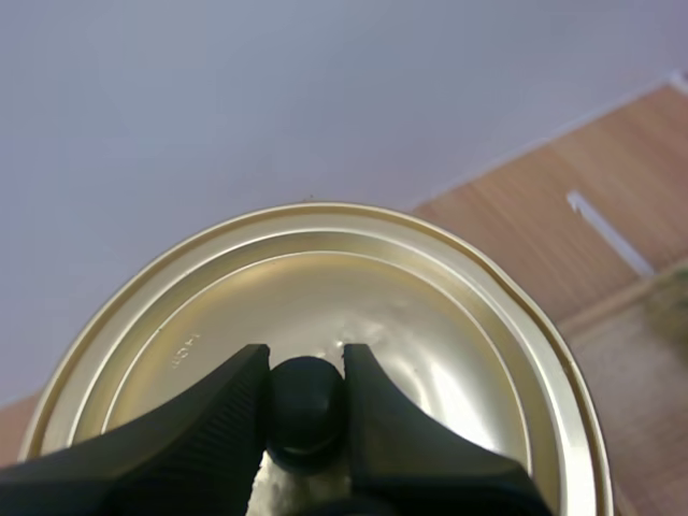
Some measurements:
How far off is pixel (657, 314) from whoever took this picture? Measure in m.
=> Roughly 0.290 meters.
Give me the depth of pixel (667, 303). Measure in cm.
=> Roughly 29.2 centimeters.
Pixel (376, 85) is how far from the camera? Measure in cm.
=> Roughly 34.2 centimeters.
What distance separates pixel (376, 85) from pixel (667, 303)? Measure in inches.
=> Roughly 10.7 inches.
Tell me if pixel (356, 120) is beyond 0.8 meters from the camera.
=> No.
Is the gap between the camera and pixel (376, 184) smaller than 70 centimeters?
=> Yes.
